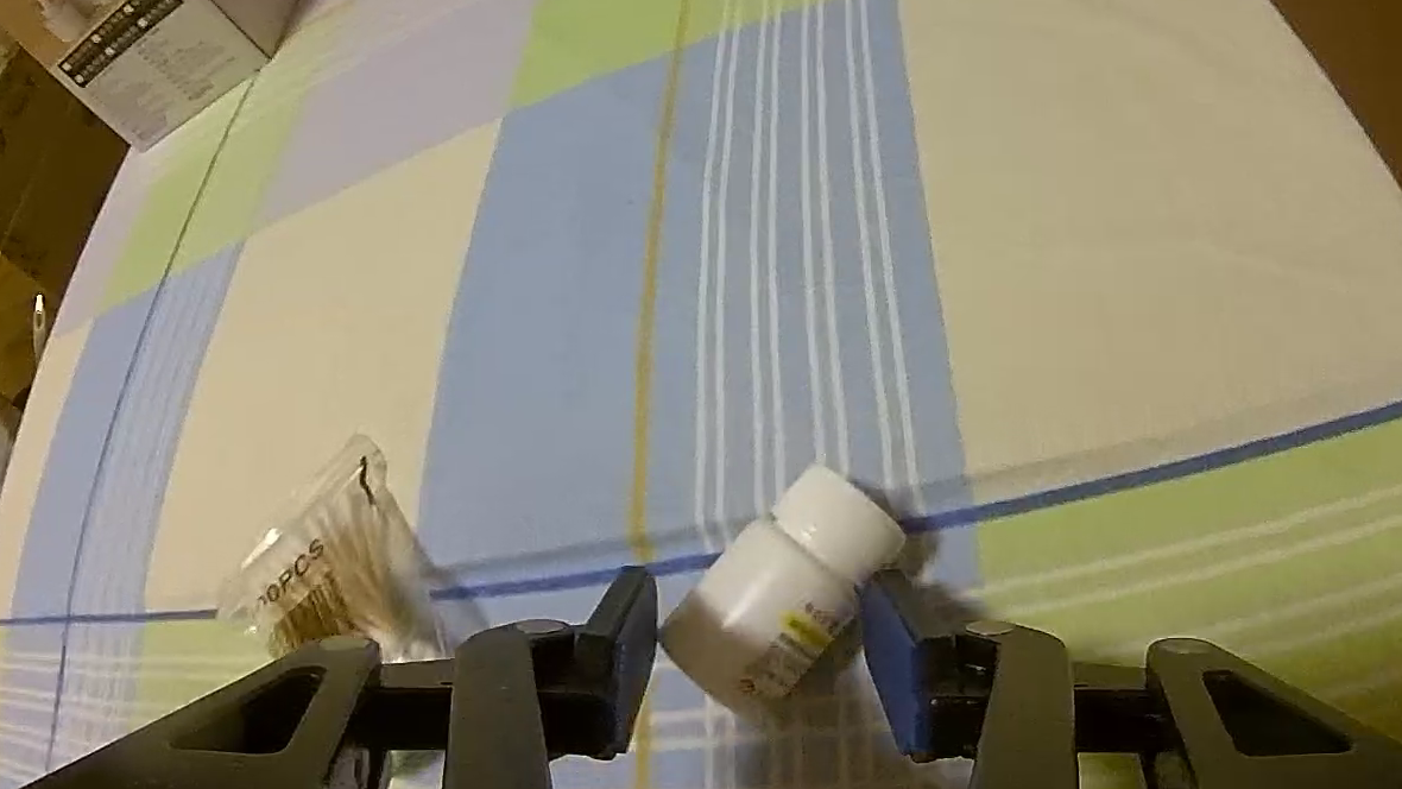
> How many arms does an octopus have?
An octopus has eight arms.
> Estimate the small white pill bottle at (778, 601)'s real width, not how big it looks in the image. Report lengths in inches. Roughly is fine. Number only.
1
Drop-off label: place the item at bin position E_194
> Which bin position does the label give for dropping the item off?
The label gives bin position E_194.
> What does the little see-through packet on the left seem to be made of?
Clear, thin plastic
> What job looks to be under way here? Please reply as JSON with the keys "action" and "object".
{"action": "grasping", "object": "small white bottle"}
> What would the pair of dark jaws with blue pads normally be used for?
Gripping and holding objects
